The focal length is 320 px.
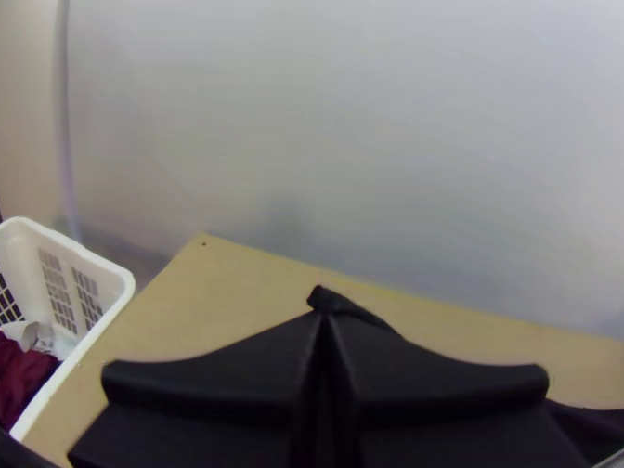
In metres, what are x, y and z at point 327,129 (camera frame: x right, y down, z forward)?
(0.022, -0.152, 0.450)

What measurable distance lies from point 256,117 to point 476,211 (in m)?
0.372

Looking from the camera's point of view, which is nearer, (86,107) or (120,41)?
(120,41)

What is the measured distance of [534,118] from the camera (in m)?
0.363

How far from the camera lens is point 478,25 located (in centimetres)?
32.1

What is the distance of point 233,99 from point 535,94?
0.452 meters

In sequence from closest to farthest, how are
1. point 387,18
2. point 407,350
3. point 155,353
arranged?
point 407,350
point 155,353
point 387,18

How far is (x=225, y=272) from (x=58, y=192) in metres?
0.557

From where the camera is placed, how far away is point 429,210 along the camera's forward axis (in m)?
0.476

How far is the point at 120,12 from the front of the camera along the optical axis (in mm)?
392

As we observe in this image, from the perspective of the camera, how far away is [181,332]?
341 millimetres

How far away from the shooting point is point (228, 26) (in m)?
0.391

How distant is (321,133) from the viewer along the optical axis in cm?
45.4

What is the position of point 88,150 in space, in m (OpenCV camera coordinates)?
(-0.484, -0.178, 0.552)

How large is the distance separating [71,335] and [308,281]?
0.546 m

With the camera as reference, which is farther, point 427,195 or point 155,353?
point 427,195

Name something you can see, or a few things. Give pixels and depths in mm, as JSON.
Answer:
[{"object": "white basket", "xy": [126, 289], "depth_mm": 387}]

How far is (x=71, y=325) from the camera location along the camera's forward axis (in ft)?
1.696
